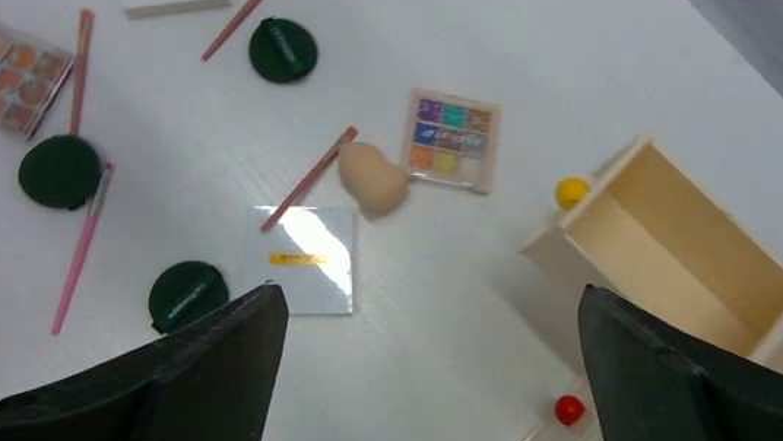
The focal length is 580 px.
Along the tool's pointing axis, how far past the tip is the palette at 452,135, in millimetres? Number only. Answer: 253
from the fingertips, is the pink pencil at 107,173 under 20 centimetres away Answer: no
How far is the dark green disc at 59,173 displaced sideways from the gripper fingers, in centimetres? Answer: 25.5 left
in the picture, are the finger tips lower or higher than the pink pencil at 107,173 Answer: lower
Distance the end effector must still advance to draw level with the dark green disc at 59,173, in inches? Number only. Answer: 7.6
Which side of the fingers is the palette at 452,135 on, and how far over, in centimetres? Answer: 1.6 right
